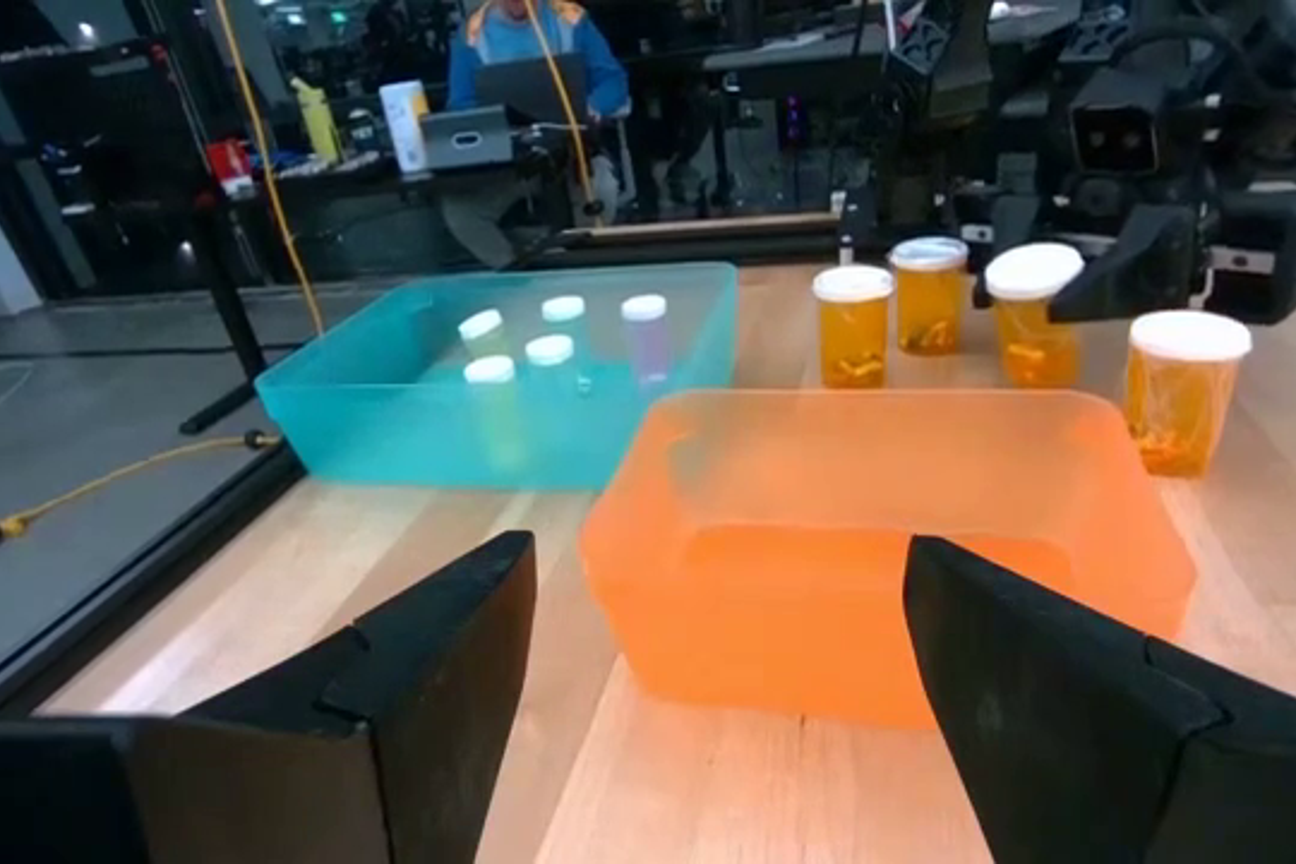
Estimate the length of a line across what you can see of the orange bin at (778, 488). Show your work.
Real size ≈ 19.1 cm
Opposite edges: (584, 559), (1189, 559)
Size in the image = 1189 - 584 = 605 px
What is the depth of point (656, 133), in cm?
267.7
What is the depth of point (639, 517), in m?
0.32
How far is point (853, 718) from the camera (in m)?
0.28
